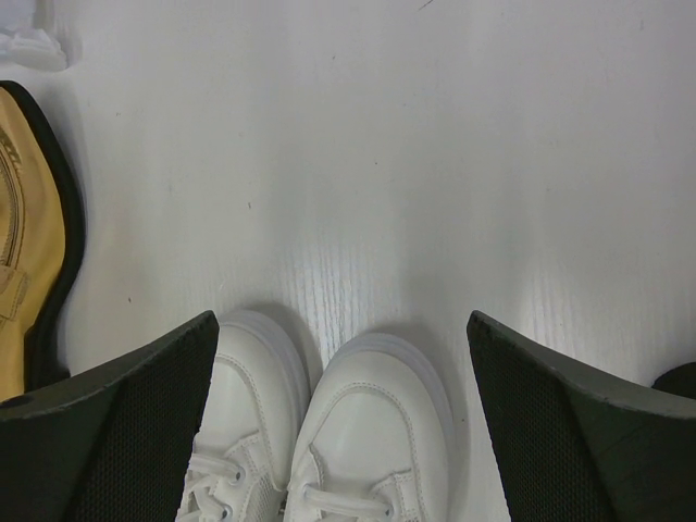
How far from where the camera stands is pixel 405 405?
0.21 metres

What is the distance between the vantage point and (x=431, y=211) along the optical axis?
0.25 m

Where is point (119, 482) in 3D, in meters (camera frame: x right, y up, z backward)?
(-0.046, -0.045, -0.085)

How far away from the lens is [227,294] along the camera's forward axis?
287 millimetres

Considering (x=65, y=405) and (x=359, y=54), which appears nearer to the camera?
(x=65, y=405)

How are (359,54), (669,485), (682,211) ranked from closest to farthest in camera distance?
1. (669,485)
2. (682,211)
3. (359,54)

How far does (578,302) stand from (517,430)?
0.477 feet

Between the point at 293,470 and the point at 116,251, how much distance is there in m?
0.20

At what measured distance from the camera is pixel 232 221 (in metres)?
0.28

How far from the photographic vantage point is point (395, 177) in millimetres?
253

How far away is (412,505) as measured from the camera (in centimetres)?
20.8

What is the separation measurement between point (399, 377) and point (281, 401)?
70mm

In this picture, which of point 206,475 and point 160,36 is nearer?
point 206,475

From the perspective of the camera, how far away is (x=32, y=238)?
28.4cm

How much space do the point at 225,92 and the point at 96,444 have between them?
25.7cm

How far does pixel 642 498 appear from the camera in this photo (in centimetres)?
6.4

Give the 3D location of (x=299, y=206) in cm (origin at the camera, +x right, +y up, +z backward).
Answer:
(-2.9, 3.6, -27.1)

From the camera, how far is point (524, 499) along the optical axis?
102 mm

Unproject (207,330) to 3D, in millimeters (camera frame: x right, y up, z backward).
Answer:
(-45, -22, -138)

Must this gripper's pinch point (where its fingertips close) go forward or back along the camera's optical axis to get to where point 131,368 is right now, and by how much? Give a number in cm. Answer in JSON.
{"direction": "back", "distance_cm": 5.3}

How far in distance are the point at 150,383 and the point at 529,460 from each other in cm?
9.1

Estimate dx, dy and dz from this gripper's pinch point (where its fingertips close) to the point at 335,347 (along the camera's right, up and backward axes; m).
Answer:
(-0.005, -0.032, -0.116)

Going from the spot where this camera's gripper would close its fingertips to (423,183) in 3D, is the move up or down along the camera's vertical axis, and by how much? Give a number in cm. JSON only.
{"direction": "up", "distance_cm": 6.7}

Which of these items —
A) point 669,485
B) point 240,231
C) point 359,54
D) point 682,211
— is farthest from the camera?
point 240,231

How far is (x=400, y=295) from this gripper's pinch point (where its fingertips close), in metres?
0.11

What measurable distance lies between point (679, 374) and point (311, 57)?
268 mm

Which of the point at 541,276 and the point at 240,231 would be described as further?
the point at 240,231
